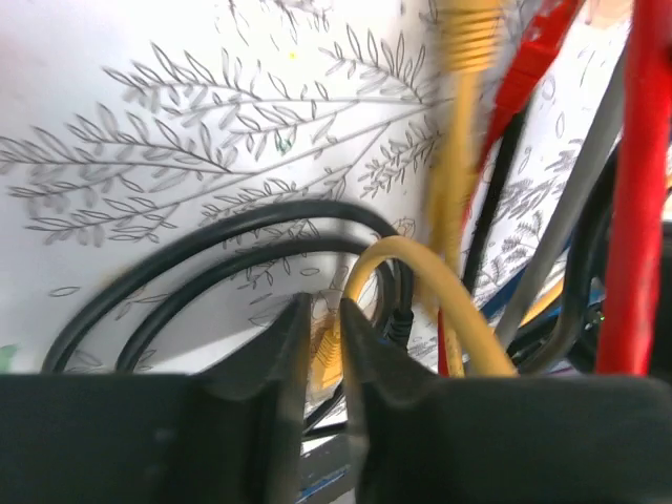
Operator: What's the extra depth of the point at column 515, row 177 beyond the point at column 231, row 299?
Robot: Along the optical axis, the point at column 515, row 177 is offset behind the point at column 231, row 299 by 0.037 m.
Operator: What is the depth value of the point at column 112, row 84?
Robot: The estimated depth of the point at column 112, row 84 from the camera is 0.078 m.
Operator: Tell me the distance from the camera to the point at column 285, row 173.
Robot: The range from the camera to the point at column 285, row 173 is 0.111 m.
Operator: Which one is more distant from the lens: the point at column 407, row 281 or the point at column 523, row 99?
Robot: For the point at column 407, row 281 versus the point at column 523, row 99, the deeper object is the point at column 407, row 281.
